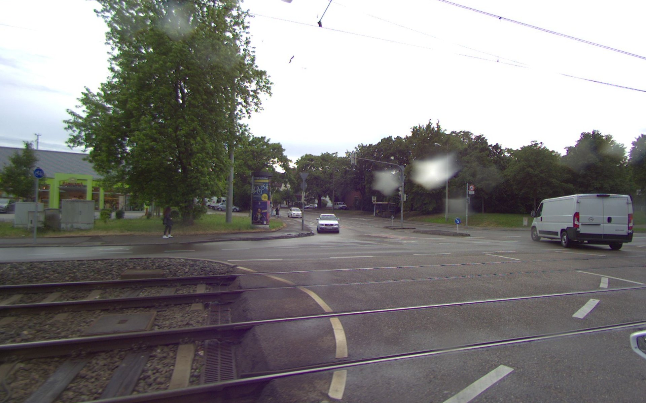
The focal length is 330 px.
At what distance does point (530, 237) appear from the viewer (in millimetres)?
18046

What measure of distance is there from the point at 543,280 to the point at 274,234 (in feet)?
50.1

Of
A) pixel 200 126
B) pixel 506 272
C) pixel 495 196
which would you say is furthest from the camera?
pixel 495 196

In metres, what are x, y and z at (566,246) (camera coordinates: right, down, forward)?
(10.11, 1.71, 13.91)

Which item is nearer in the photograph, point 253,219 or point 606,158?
point 253,219

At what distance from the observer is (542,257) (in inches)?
411

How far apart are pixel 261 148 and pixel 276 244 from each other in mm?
48819

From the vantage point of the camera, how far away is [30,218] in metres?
16.3

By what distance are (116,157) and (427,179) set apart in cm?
4090

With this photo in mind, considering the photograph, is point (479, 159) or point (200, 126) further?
point (479, 159)

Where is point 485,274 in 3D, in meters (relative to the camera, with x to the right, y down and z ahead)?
(3.67, 1.56, 7.59)

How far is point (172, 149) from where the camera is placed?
1669 centimetres

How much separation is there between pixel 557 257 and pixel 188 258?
36.4ft

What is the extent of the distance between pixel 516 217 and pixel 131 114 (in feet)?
115

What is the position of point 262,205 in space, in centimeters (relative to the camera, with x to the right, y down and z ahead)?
(-450, 7, 2380)

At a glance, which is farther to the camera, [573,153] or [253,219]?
[573,153]

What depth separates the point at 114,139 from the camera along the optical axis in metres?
16.4

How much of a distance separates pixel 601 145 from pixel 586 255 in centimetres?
3276

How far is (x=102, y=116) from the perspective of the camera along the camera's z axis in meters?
15.8

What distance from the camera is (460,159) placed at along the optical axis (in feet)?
171

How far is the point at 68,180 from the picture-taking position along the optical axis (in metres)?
45.2

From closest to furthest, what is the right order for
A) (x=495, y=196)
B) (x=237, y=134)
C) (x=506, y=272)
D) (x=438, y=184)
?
(x=506, y=272) → (x=237, y=134) → (x=495, y=196) → (x=438, y=184)

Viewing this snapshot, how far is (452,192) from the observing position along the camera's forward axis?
4708 cm
